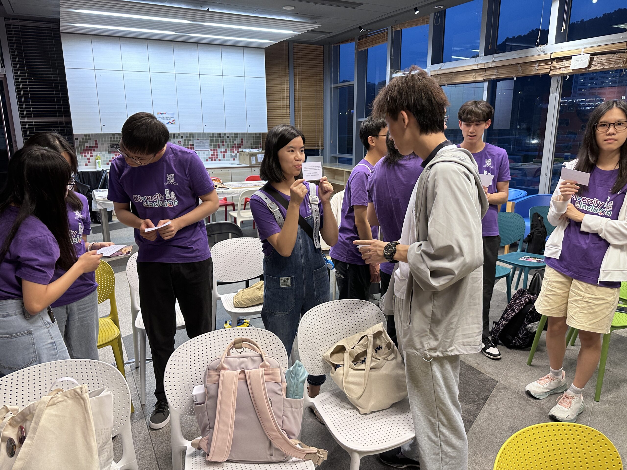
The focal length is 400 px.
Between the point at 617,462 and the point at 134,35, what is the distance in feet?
27.1

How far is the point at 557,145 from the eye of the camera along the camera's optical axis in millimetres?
4906

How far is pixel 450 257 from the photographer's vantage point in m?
1.29

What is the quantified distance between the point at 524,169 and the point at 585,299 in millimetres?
3691

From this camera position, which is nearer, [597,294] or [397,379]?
[397,379]

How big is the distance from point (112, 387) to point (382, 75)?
7.41m

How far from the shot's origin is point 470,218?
4.21 ft

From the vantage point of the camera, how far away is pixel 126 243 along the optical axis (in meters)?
5.86

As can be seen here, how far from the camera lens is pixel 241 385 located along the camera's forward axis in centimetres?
144

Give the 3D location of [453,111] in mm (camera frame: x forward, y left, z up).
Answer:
(6211, -2155, 1910)

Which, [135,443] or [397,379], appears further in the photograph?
[135,443]

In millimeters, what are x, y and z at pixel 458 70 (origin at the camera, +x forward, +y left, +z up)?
(5719, -2058, 2328)

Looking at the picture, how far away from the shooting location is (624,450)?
2.05 metres

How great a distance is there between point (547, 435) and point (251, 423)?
3.10 ft

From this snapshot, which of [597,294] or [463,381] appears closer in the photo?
[597,294]

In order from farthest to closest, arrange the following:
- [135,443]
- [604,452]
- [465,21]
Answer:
[465,21] > [135,443] > [604,452]

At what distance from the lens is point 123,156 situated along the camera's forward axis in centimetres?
195

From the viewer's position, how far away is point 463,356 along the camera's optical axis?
3.00 meters

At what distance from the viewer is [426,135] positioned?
1.40 m

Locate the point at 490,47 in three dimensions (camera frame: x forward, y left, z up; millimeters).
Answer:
(5418, -2384, 2522)

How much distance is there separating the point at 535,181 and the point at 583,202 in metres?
3.43

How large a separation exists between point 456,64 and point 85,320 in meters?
5.74

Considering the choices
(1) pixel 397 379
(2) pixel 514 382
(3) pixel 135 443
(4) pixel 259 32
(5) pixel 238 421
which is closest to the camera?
(5) pixel 238 421
